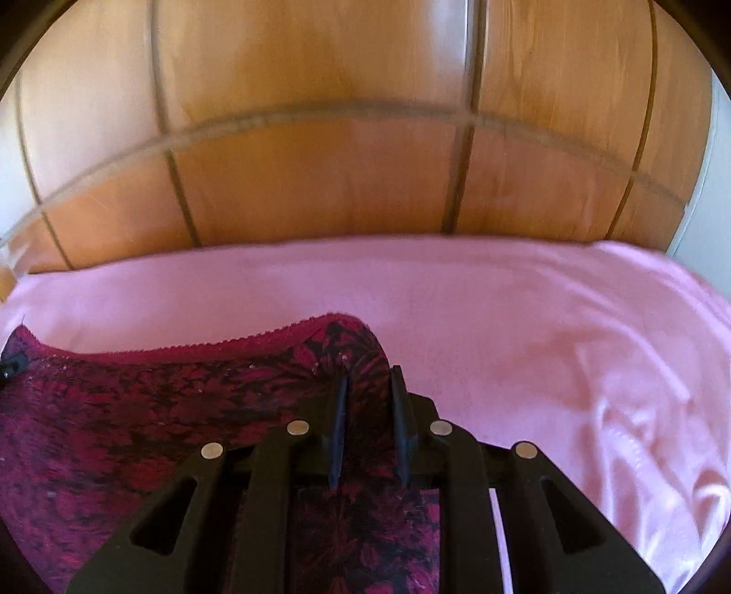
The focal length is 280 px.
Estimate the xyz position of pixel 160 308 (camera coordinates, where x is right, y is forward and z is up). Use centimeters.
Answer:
(-22.6, 25.2, -0.2)

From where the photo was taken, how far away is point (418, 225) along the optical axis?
398mm

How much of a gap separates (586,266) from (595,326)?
152mm

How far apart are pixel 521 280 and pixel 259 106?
1.223 ft

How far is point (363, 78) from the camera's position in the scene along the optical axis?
247 millimetres

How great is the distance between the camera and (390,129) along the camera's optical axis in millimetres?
297

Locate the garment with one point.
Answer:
(160,411)

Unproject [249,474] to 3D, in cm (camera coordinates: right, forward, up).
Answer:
(-3.2, 6.3, -4.6)

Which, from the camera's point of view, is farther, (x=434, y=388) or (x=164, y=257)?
(x=164, y=257)

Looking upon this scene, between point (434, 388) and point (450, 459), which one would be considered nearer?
point (450, 459)

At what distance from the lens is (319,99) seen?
0.262 metres

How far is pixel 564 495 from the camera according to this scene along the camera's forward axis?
0.045 meters

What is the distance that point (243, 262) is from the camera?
1.031ft

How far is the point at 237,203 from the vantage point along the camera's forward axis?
343mm

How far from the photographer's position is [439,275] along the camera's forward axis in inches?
11.66

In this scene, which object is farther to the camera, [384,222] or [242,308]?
[384,222]

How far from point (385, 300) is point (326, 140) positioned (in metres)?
0.211

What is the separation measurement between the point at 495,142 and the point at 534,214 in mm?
155
